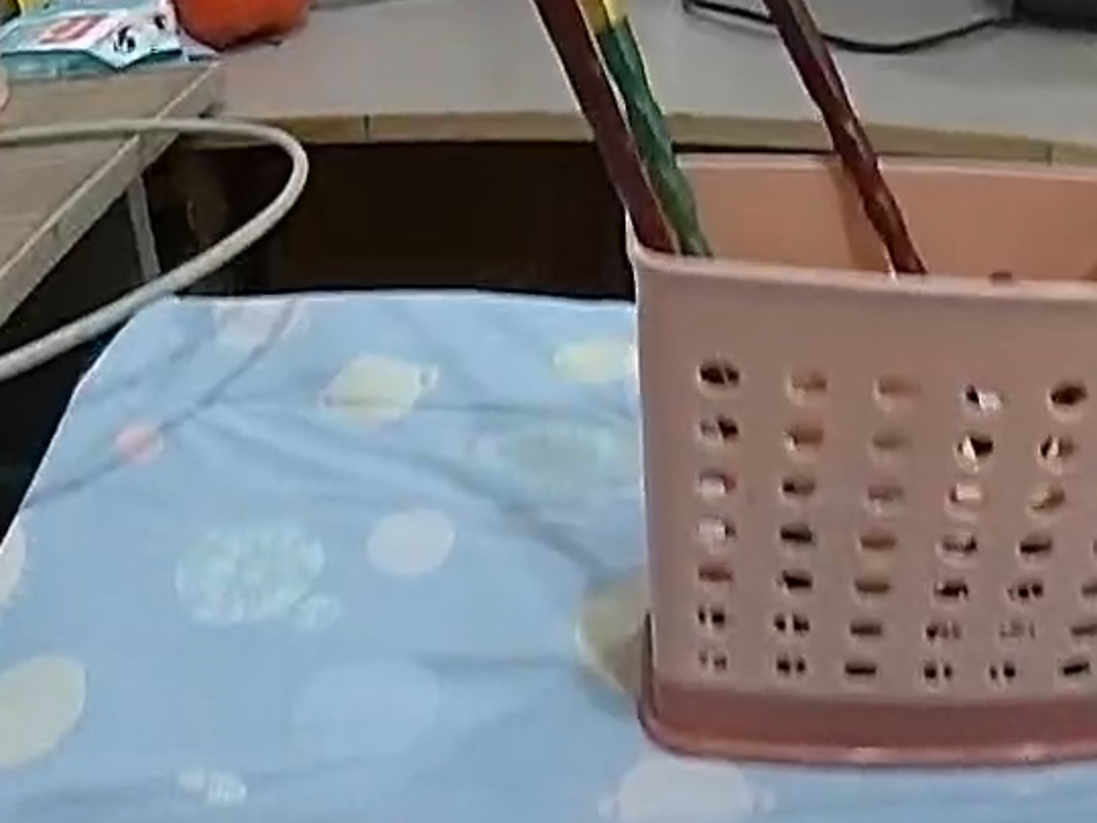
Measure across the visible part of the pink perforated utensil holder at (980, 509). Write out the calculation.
True span: about 16.0 cm
Edge pixels: (997, 766), (1009, 168)
Apparent span = sqrt((1009 - 997)^2 + (766 - 168)^2) = 598 px
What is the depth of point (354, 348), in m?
0.489
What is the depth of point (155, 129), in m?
0.532
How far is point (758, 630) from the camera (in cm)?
31.5
